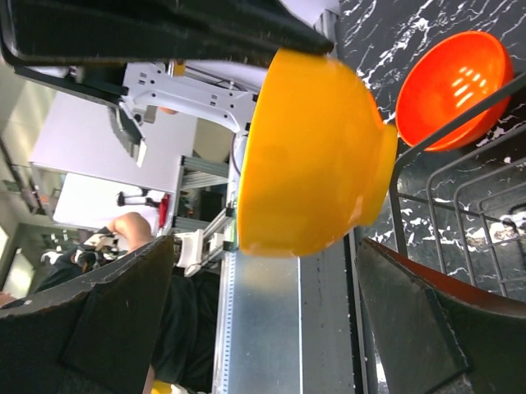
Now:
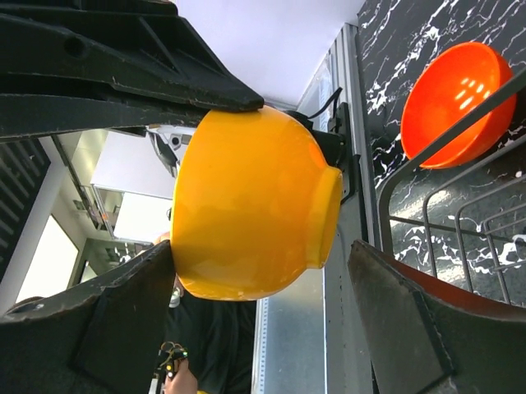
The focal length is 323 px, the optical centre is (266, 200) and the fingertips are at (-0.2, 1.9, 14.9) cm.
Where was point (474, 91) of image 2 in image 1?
[471, 79]
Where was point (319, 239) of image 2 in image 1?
[377, 201]
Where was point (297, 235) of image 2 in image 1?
[356, 195]
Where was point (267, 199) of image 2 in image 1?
[335, 153]
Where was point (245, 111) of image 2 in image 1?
[315, 53]
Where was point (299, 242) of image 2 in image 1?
[358, 203]
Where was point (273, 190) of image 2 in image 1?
[342, 145]
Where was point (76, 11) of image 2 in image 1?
out of view
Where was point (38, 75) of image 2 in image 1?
out of view
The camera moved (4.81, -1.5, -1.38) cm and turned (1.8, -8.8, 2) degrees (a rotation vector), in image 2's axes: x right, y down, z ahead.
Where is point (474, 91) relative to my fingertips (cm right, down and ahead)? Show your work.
Same point in image 1: (471, 79)
Lens distortion: small
Corrected for the turn = (471, 79) rotated by (-1.8, 8.8, -2) degrees = (541, 68)
Disparity in x = 541 - 474 = 67 px
Pixels from centre = 541 - 266 = 275 px
Depth = (focal length · move right - pixels from centre · move ahead) / disparity = (323 · 4.81 - 275 · (-1.38)) / 67 = (1553.63 - (-379.5)) / 67 = 1933.13 / 67 = 28.9 cm
Right of the camera ≈ 18.9 cm
Down from the camera ≈ -9.9 cm
From the fingertips = (right, down, depth) - fingertips = (18.9, -9.9, 28.9) - (-0.2, 1.9, 14.9) = (19.1, -11.8, 14.0) cm
Would the fingertips close on that exact spot? no
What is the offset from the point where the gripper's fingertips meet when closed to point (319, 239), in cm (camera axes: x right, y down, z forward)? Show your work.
Same point in image 1: (377, 201)
Lens distortion: small
Corrected for the turn = (377, 201) rotated by (-1.8, 8.8, -2) degrees = (436, 207)
Disparity in x = 436 - 319 = 117 px
Pixels from centre = 436 - 266 = 170 px
Depth = (focal length · move right - pixels from centre · move ahead) / disparity = (323 · 4.81 - 170 · (-1.38)) / 117 = (1553.63 - (-234.6)) / 117 = 1788.23 / 117 = 15.3 cm
Right of the camera = (x - centre x) · depth / focal length = (319 - 266) · 15.3 / 323 = 2.5 cm
Down from the camera = (y - centre y) · depth / focal length = (239 - 200) · 15.3 / 323 = 1.8 cm
From the fingertips = (right, down, depth) - fingertips = (2.5, 1.8, 15.3) - (-0.2, 1.9, 14.9) = (2.7, -0.1, 0.4) cm
Would the fingertips close on that exact spot? maybe
